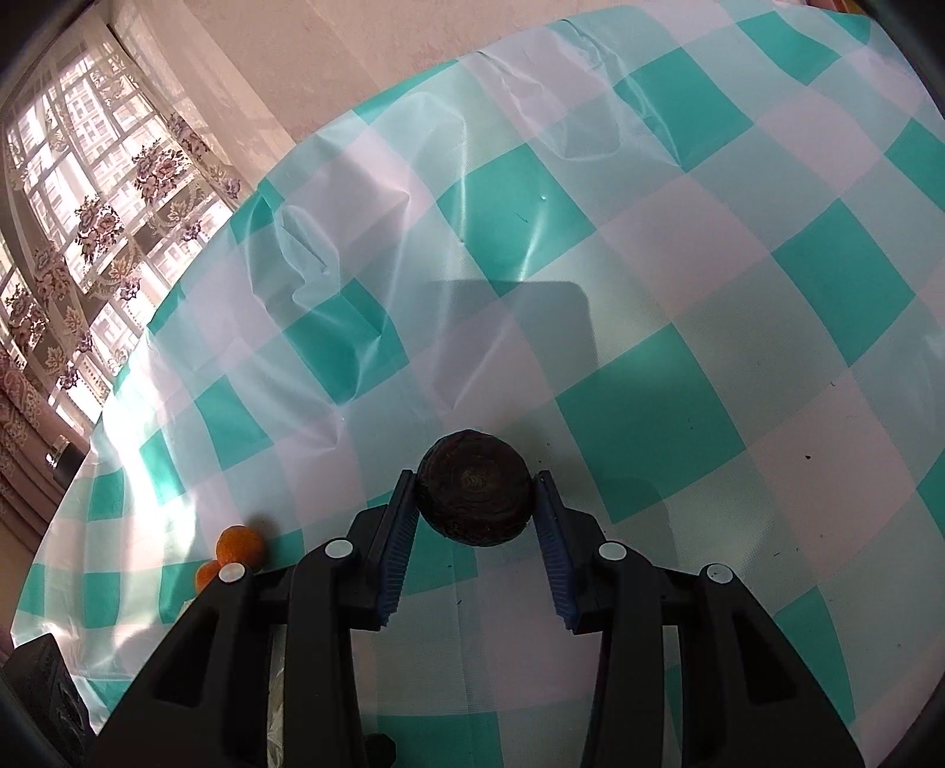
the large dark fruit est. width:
3.7 cm.
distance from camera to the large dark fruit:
11.2 cm.
